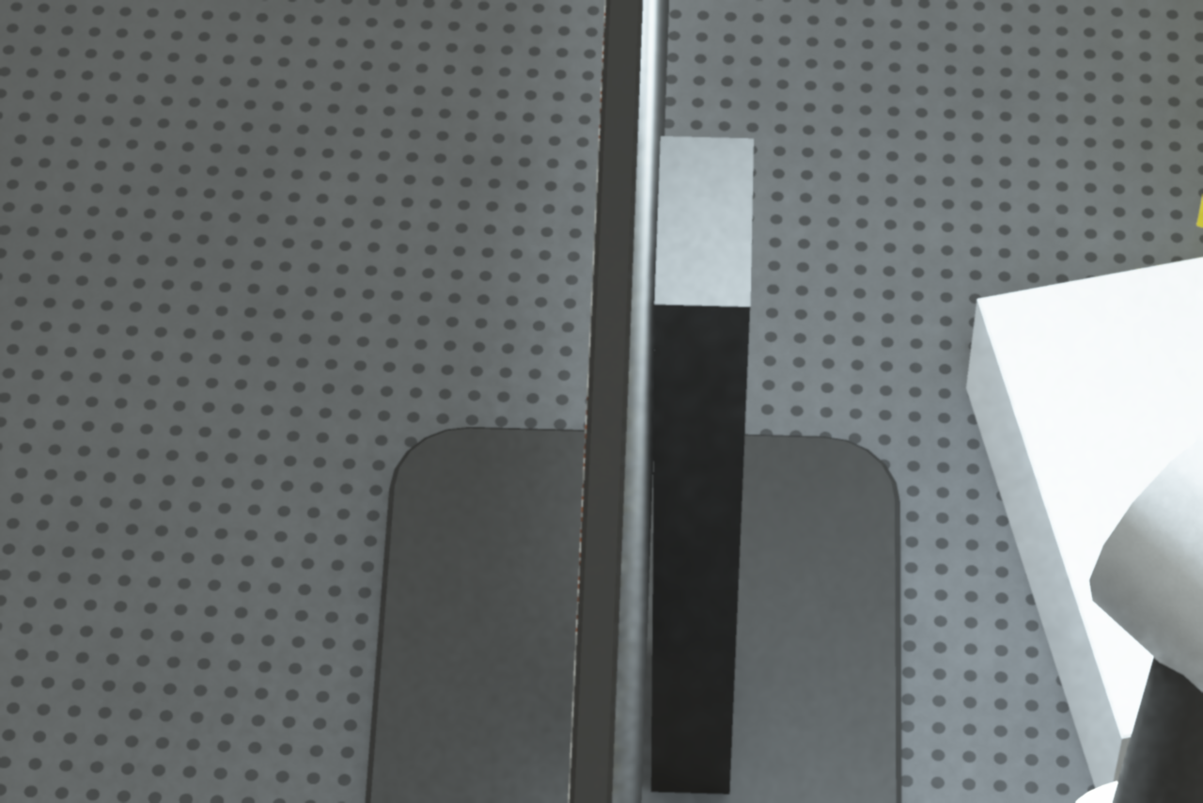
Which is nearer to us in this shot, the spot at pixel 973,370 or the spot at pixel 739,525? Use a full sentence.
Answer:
Between the spot at pixel 973,370 and the spot at pixel 739,525, the lens is nearest to the spot at pixel 739,525.
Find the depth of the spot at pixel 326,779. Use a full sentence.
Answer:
The spot at pixel 326,779 lies at roughly 4.3 ft from the camera.
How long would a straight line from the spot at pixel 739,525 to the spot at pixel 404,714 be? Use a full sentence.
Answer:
Measured point to point, the spot at pixel 739,525 and the spot at pixel 404,714 are 0.6 ft apart.
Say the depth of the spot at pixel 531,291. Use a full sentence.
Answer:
Looking through the camera, the spot at pixel 531,291 is about 4.6 ft away.
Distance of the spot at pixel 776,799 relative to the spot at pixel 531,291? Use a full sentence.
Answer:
The estimated distance from the spot at pixel 776,799 to the spot at pixel 531,291 is 0.7 ft.
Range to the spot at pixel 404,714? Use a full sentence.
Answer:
From where the picture was taken, the spot at pixel 404,714 is about 4.3 ft away.
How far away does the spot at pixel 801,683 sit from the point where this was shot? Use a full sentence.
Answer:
The range from the camera to the spot at pixel 801,683 is 4.3 ft.
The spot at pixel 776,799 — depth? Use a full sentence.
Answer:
The z-distance from the camera to the spot at pixel 776,799 is 4.2 ft.
